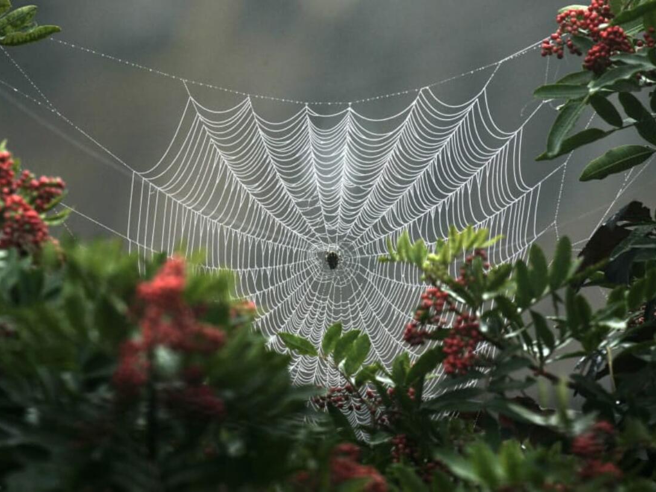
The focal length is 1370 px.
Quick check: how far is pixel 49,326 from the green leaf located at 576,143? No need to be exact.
about 534 mm

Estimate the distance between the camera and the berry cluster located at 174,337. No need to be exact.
about 660 mm

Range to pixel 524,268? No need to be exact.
about 844 mm

